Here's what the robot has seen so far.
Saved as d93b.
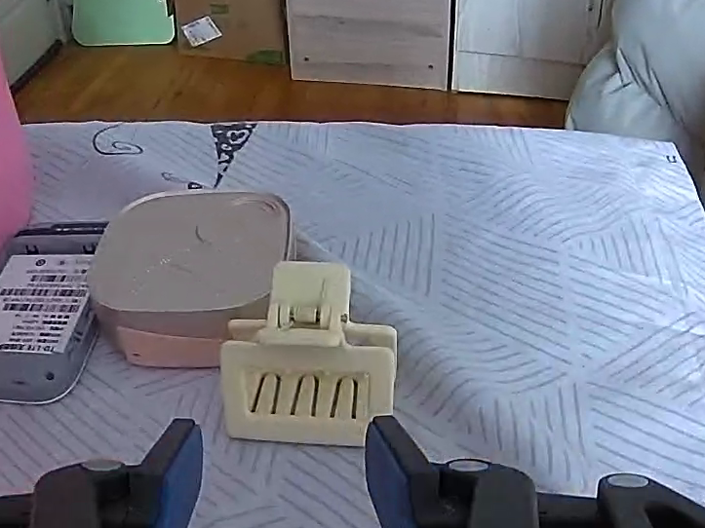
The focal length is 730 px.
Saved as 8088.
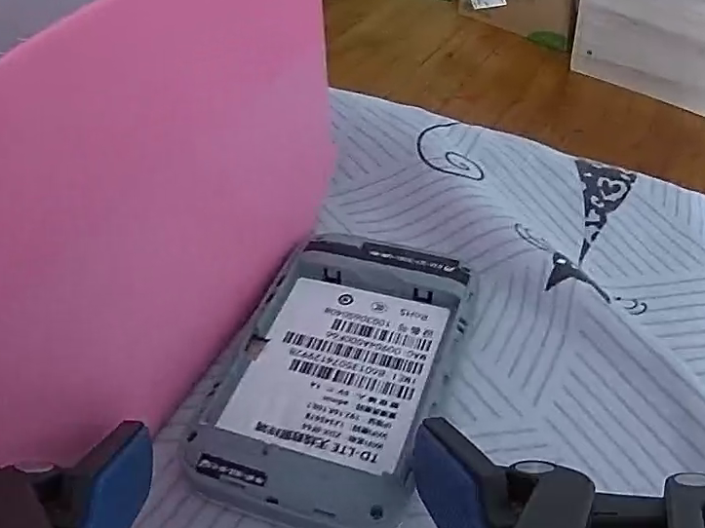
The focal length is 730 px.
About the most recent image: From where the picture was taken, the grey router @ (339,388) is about 18.5 centimeters away.
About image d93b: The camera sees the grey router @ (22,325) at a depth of 26.4 centimeters.
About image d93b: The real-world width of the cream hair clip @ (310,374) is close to 5.0 centimeters.
